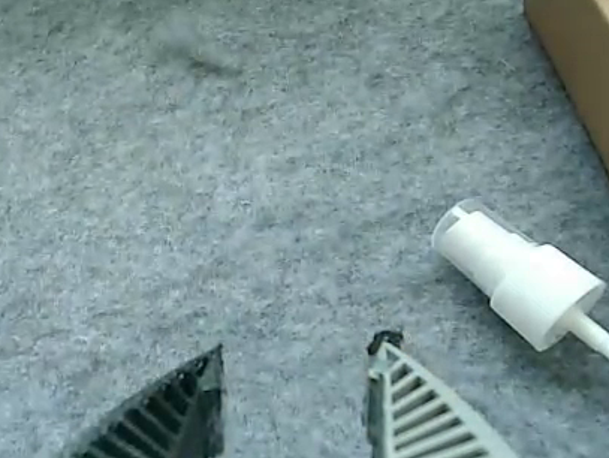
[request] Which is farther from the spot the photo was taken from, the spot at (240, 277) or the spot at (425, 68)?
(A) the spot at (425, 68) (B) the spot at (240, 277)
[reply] A
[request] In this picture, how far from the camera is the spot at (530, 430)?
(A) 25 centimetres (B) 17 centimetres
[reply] B
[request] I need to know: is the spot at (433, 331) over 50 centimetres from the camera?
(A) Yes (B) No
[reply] B
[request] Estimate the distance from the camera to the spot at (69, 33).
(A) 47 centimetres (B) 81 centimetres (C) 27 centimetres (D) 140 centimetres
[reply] C
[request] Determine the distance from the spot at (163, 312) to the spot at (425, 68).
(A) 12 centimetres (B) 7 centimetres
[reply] A
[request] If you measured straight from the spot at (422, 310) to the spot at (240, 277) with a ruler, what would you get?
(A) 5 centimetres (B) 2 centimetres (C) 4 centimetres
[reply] A
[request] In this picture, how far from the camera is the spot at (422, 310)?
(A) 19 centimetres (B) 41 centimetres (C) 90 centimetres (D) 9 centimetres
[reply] A
